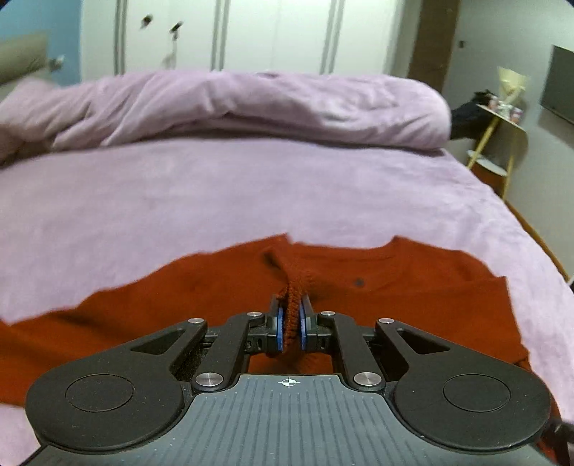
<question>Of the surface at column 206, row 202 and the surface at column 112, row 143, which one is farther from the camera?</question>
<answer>The surface at column 112, row 143.</answer>
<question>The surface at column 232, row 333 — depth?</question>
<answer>Approximately 8.7 cm.</answer>
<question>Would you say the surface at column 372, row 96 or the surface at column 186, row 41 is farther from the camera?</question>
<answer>The surface at column 186, row 41.</answer>
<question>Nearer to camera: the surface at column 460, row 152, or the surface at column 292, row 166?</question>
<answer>The surface at column 292, row 166.</answer>
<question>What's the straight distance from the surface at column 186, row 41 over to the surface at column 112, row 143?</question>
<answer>Approximately 143.1 cm.</answer>
